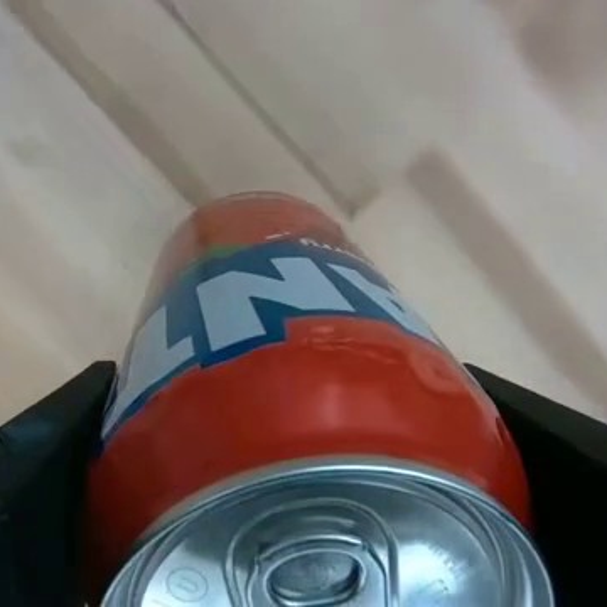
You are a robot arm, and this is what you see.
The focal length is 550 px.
TCP to the red soda can near (x=295, y=390), side/vertical/depth components? No need to be exact. Use a full sentence.
Measured from the fingertips in the gripper frame, the red soda can near (x=295, y=390) lies 6 millimeters left, 27 millimeters up and 46 millimeters back.
